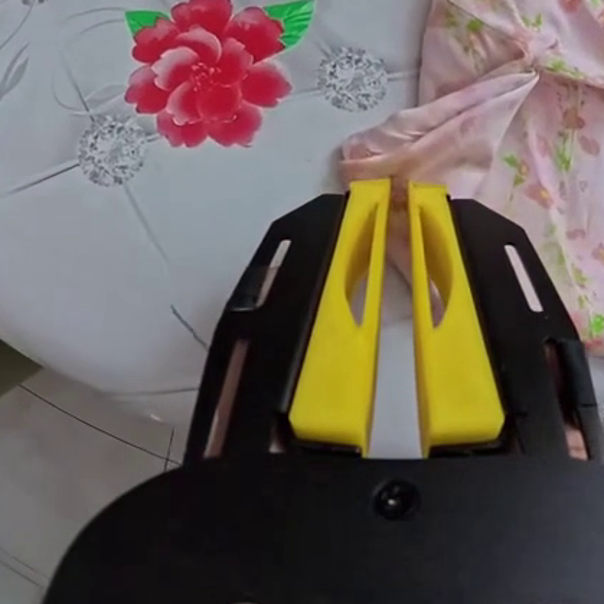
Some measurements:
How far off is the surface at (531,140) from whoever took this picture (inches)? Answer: 7.2
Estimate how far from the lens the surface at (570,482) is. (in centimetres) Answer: 4.9
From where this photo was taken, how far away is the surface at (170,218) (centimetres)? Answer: 19.1
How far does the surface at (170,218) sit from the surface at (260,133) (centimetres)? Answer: 5.9
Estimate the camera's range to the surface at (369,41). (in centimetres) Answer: 17.9
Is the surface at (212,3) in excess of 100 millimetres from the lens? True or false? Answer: True
